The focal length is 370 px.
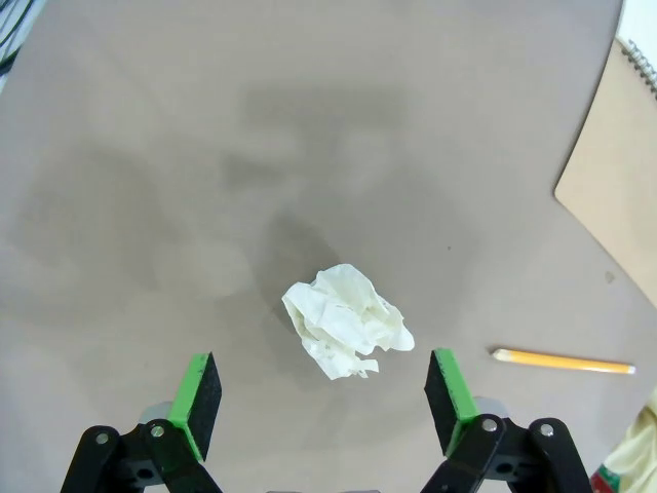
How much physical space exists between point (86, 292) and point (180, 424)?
4.85 inches

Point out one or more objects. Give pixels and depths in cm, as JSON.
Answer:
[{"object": "paper ball", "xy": [348, 321], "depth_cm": 16.6}]

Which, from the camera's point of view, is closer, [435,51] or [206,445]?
[206,445]

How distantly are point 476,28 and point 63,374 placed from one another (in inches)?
12.44

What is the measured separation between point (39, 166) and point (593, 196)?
332 mm

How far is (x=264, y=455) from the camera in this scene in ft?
0.689

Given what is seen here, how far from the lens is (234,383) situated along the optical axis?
0.642 ft

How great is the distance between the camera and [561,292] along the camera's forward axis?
211mm

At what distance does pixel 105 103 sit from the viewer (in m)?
0.153

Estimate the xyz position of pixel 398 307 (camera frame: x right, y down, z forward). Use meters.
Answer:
(0.038, 0.028, 0.197)

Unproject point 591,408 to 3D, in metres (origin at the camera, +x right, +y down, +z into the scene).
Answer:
(0.227, 0.132, 0.246)

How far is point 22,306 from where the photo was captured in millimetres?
169

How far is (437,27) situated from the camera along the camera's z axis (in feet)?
0.542

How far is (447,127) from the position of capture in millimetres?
178

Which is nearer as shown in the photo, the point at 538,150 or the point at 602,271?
the point at 538,150

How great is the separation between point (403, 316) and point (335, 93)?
0.397ft

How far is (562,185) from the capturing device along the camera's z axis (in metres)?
0.193
